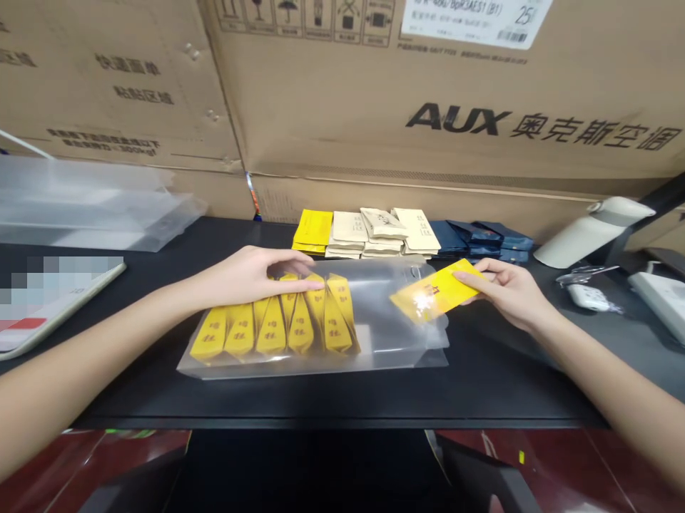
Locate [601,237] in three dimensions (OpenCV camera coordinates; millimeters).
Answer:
(438, -42, 349)

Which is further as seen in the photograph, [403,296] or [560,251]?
[560,251]

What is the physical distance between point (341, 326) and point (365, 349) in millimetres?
64

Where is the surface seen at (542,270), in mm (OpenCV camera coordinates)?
(411, 38, 432)

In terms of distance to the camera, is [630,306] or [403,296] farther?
[630,306]

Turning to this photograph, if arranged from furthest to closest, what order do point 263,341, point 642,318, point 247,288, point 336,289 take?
point 642,318, point 336,289, point 247,288, point 263,341

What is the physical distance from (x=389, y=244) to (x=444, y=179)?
0.585 ft

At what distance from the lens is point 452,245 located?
14.61 inches

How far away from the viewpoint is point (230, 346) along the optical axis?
0.668ft

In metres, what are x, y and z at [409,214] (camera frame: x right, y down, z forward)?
(0.121, -0.101, 0.397)

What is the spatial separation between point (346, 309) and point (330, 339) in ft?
0.146

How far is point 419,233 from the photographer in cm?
36.5

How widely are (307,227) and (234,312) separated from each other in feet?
0.728

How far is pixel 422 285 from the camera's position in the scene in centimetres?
27.1

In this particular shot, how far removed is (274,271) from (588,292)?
0.492 meters

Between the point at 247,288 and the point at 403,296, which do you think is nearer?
the point at 247,288

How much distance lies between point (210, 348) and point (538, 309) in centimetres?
32.9

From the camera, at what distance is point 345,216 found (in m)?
0.415

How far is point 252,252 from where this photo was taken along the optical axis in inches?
9.47

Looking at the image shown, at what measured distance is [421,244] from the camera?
349 mm

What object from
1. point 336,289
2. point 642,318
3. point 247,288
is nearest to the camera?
point 247,288

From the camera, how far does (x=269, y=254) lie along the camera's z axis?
0.808ft

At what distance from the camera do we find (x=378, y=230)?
1.077 ft
